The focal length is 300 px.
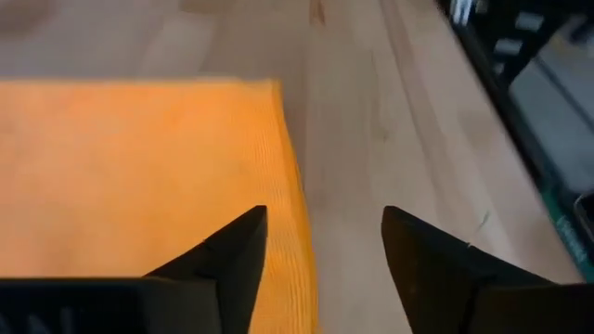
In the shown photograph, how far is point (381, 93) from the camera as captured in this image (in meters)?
0.288

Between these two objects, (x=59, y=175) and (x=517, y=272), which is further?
(x=59, y=175)

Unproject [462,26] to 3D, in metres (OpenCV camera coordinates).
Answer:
(0.229, -0.201, 0.417)

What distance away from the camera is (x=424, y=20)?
412 mm

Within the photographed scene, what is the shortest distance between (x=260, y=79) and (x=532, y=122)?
27.0 cm

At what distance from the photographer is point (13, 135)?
0.192 metres

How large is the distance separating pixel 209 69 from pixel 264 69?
50mm

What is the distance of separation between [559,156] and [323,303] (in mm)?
261

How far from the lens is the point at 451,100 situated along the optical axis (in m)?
0.300

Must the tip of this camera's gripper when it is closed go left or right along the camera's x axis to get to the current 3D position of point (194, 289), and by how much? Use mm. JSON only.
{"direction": "left", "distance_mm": 27}

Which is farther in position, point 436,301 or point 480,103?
point 480,103

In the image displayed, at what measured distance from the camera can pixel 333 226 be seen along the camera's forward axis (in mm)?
188

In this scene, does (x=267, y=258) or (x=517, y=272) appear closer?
(x=517, y=272)

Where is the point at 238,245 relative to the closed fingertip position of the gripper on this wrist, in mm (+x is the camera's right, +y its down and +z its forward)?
(-25, -1, -36)

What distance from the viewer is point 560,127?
303mm

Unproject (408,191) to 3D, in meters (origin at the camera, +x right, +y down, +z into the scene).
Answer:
(0.079, 0.016, 0.216)

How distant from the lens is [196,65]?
0.267 metres

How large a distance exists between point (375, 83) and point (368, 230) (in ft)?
0.543

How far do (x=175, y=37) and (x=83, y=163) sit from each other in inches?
6.34

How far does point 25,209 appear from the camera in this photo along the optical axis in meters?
0.164

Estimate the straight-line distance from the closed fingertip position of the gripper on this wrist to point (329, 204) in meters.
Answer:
0.089

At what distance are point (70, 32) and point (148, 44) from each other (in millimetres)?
69

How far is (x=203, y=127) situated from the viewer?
221mm

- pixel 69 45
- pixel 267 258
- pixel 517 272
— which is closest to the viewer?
pixel 517 272

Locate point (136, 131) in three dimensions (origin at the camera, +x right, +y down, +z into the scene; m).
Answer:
(-0.114, -0.027, 0.210)

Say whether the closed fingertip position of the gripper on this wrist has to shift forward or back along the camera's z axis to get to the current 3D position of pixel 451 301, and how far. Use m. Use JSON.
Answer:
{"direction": "back", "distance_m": 0.044}

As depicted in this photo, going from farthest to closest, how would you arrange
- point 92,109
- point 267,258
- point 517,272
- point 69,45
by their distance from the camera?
1. point 69,45
2. point 92,109
3. point 267,258
4. point 517,272
